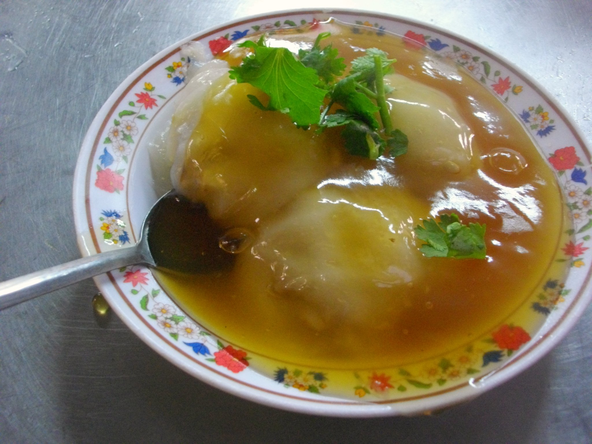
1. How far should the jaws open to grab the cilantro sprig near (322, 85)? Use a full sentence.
The span of the cilantro sprig near (322, 85) from edge to edge is 3.4 cm.
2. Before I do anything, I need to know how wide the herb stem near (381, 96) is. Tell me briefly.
The herb stem near (381, 96) is roughly 0.3 cm across.
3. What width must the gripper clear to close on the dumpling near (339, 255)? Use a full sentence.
The span of the dumpling near (339, 255) from edge to edge is 6.1 cm.
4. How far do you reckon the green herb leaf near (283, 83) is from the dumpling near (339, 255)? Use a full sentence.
The real-world distance between the green herb leaf near (283, 83) and the dumpling near (339, 255) is approximately 6.0 cm.
